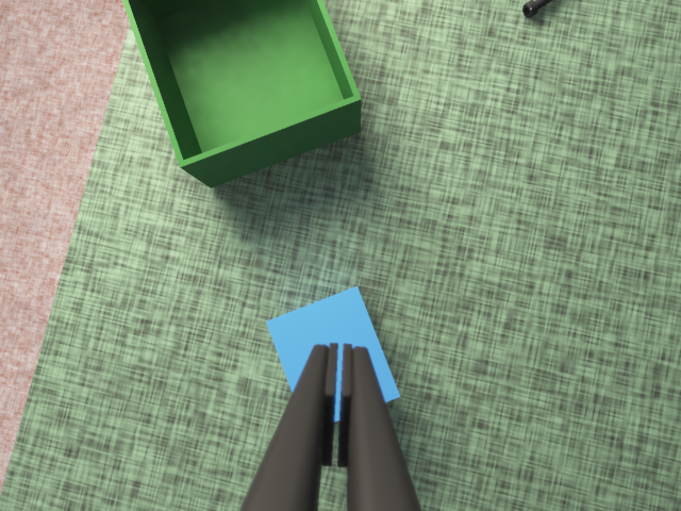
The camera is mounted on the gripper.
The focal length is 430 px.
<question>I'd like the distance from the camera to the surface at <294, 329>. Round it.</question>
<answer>approximately 0.19m</answer>
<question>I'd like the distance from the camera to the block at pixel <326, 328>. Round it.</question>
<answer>approximately 0.19m</answer>
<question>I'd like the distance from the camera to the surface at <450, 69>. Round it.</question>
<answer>approximately 0.24m</answer>
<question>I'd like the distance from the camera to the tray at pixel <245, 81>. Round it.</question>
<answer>approximately 0.24m</answer>
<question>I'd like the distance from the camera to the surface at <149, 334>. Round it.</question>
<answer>approximately 0.23m</answer>
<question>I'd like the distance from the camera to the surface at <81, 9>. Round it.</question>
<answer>approximately 1.23m</answer>
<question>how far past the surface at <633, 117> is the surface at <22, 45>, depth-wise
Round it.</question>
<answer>approximately 1.00m</answer>
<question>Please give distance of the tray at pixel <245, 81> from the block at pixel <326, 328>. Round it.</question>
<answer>approximately 0.15m</answer>
